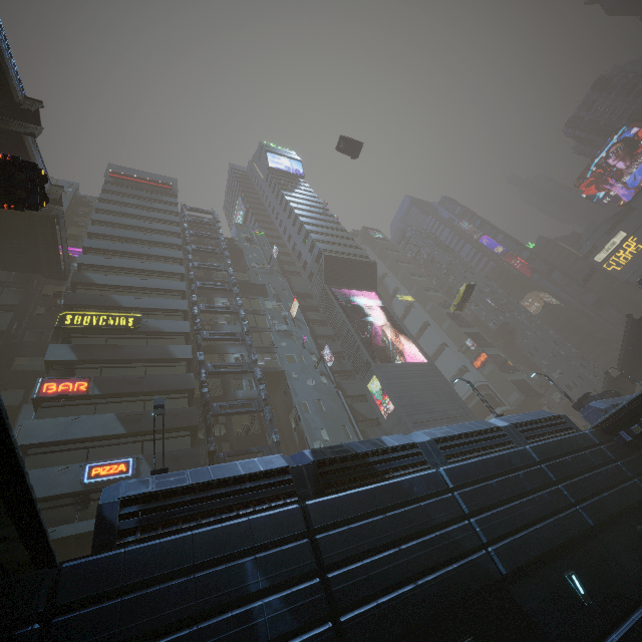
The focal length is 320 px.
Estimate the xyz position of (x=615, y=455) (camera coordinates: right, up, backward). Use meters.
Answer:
(16.11, -7.38, -17.56)

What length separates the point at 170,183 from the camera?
49906 millimetres

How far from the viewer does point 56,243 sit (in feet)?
85.1

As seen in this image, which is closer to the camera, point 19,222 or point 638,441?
point 638,441

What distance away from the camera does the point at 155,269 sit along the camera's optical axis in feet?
105

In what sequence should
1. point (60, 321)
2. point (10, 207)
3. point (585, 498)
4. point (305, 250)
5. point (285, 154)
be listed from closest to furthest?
1. point (10, 207)
2. point (585, 498)
3. point (60, 321)
4. point (305, 250)
5. point (285, 154)

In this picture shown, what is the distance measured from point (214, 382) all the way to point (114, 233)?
2068 centimetres

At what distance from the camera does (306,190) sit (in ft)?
224

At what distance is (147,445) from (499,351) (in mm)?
60209

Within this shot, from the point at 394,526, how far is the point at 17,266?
111 feet

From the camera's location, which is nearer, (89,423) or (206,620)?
(206,620)

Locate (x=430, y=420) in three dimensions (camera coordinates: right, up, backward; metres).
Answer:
(10.63, -9.66, -31.06)

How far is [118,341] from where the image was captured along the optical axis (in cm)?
2436

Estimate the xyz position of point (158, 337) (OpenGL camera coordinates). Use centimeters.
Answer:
(-1306, -133, -2588)

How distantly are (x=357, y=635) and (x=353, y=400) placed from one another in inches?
1052

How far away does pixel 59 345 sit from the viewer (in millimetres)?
22000

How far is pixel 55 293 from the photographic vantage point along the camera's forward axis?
96.6ft

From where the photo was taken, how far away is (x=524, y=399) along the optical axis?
2002 inches

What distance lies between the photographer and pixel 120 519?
8.60m

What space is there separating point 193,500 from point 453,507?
898 centimetres

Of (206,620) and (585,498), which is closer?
(206,620)

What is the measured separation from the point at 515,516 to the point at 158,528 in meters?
12.4

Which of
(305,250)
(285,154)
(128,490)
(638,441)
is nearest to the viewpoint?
(128,490)
